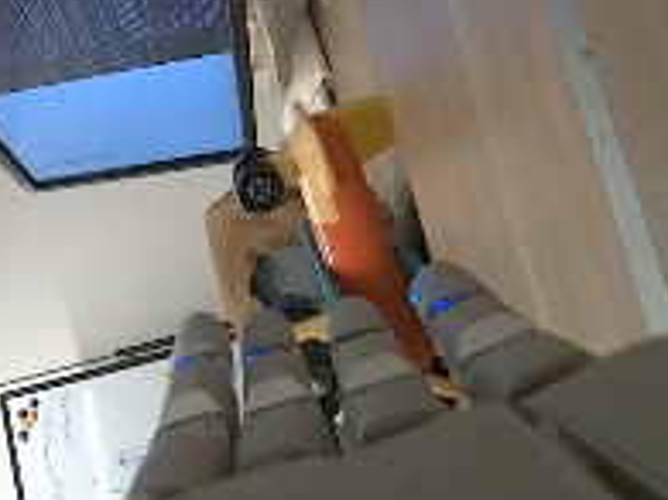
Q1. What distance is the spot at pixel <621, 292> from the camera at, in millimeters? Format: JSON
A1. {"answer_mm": 298}

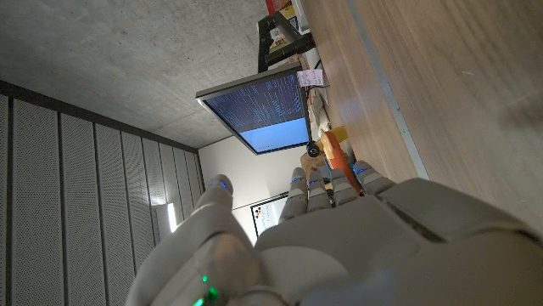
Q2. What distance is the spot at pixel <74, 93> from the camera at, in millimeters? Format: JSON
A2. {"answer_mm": 1253}

